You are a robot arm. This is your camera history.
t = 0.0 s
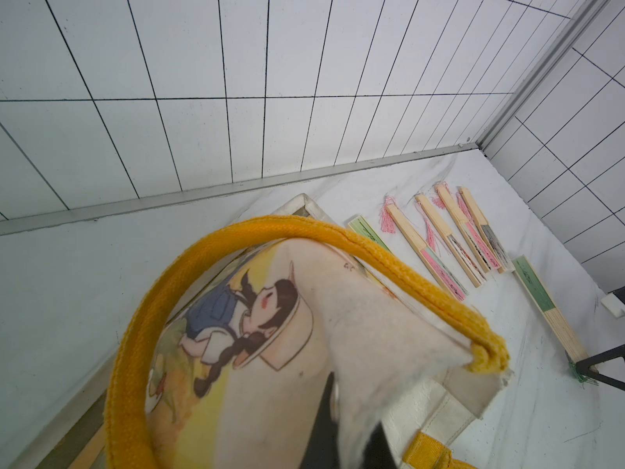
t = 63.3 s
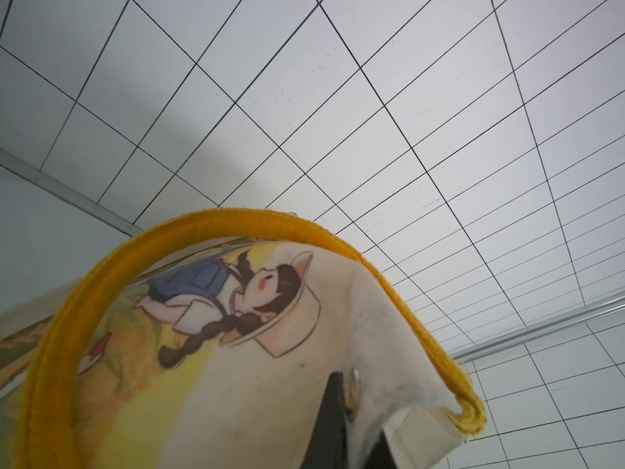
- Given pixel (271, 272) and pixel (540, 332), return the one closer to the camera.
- Pixel (271, 272)
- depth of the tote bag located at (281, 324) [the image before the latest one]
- Approximately 0.124 meters
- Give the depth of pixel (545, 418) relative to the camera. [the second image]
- Approximately 0.631 meters
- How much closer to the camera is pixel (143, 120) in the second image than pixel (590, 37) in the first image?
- 0.109 meters
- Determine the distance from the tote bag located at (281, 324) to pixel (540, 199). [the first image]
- Approximately 0.837 meters
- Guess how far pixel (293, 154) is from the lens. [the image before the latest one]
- Approximately 0.479 meters
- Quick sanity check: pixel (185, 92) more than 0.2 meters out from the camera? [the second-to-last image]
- Yes
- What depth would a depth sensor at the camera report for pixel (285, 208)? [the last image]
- Approximately 0.488 meters
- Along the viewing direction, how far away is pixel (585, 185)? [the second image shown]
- Approximately 0.421 meters
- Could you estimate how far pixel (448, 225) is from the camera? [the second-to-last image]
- Approximately 0.510 meters
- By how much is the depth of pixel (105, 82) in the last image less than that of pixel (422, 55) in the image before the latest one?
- 0.065 meters
